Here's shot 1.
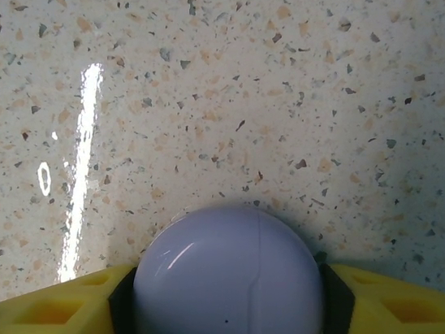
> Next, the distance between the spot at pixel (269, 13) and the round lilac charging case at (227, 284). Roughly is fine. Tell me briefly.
roughly 0.07 m
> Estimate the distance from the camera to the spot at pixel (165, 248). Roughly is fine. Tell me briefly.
The depth is 0.08 m.
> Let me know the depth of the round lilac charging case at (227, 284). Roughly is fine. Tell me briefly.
It's roughly 0.07 m from the lens.
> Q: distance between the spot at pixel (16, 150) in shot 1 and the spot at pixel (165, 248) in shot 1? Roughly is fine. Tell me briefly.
About 0.06 m apart.
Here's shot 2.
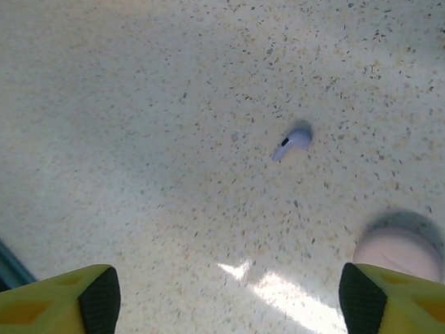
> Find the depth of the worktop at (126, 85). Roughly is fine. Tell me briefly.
I'd say 0.32 m.
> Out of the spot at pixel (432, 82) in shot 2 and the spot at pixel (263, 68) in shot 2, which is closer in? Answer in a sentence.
The nearer one is the spot at pixel (432, 82) in shot 2.
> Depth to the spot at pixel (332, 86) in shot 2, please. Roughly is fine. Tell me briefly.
Looks like 0.22 m.
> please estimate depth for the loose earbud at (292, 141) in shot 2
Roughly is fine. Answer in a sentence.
The camera is 0.22 m from the loose earbud at (292, 141) in shot 2.
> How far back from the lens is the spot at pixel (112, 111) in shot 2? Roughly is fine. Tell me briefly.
0.33 m or so.
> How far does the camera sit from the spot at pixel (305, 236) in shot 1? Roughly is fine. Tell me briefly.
Somewhere near 0.09 m.
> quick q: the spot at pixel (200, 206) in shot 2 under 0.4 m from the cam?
Yes.
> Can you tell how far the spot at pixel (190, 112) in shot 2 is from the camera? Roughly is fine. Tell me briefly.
Roughly 0.28 m from the viewpoint.
